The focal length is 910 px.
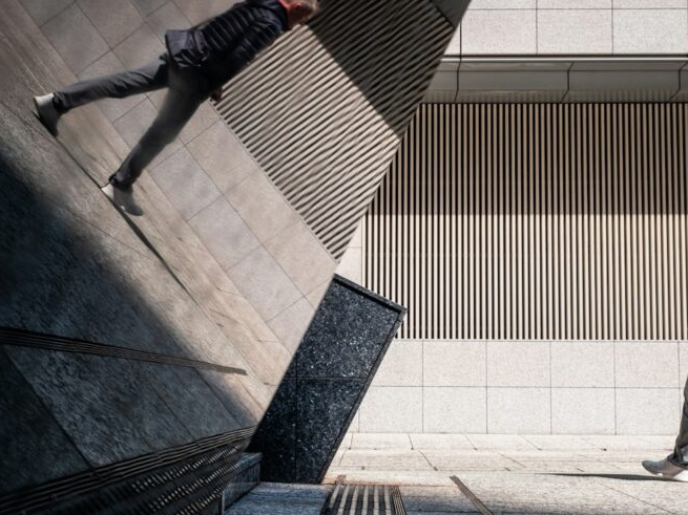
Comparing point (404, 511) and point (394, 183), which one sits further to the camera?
point (394, 183)

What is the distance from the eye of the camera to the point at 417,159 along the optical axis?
14045 millimetres

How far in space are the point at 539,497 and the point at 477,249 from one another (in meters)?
9.14

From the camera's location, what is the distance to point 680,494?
5138mm

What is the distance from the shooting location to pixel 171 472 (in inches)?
77.8

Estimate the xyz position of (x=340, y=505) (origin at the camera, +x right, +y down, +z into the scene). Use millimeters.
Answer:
(-16, 1212, 4403)

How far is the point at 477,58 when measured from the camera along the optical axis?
1283 cm

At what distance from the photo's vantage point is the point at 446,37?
2.35 metres

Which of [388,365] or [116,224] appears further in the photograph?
[388,365]

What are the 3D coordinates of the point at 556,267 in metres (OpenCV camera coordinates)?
(3.21, 0.16, 13.80)

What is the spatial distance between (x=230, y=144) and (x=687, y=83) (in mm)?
12907

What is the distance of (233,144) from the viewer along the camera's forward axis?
5.61ft

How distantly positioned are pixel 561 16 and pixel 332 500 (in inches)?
392

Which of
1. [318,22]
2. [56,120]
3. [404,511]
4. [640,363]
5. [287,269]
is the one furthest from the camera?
[640,363]

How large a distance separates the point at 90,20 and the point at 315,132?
0.72 m

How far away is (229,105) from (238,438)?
1315 millimetres

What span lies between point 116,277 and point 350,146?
2.80 ft

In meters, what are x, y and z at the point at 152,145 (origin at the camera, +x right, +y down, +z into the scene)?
(-0.30, -0.18, 1.45)

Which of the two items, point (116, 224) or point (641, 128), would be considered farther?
point (641, 128)

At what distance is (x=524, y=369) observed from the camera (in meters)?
12.8

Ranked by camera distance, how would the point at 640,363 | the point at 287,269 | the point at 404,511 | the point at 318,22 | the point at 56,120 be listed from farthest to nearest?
the point at 640,363 > the point at 404,511 > the point at 287,269 > the point at 318,22 > the point at 56,120

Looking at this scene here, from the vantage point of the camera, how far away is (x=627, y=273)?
540 inches

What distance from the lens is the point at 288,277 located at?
211 cm
